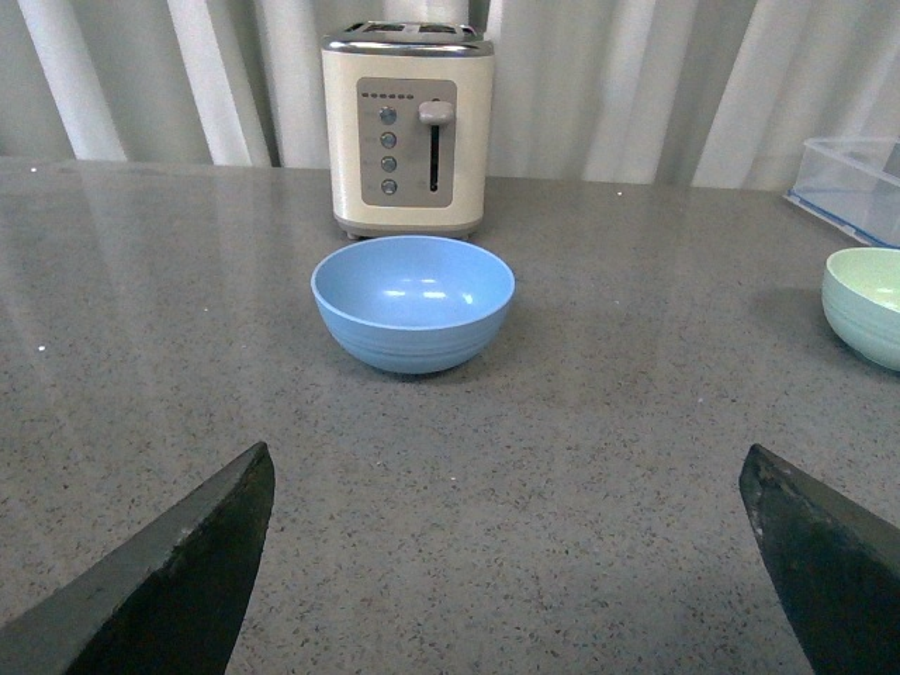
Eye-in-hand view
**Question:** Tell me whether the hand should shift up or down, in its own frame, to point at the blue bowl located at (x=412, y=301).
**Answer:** Down.

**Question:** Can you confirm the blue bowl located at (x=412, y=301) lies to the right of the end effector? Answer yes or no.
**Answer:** No.

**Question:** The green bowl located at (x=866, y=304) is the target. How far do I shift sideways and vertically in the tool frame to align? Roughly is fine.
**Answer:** Right 285 mm / down 100 mm.

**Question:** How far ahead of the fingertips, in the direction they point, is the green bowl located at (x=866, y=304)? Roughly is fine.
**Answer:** 274 mm.

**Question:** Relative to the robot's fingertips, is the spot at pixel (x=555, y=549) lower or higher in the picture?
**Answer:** Lower.

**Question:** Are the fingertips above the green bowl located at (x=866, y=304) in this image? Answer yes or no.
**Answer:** No.

